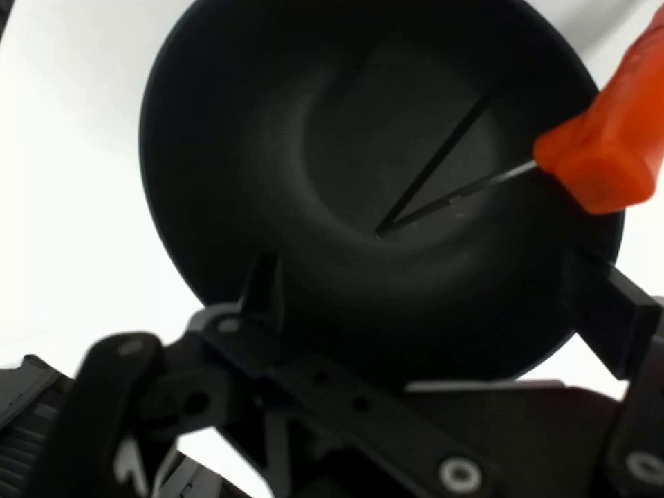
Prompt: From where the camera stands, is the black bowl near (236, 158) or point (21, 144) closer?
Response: black bowl near (236, 158)

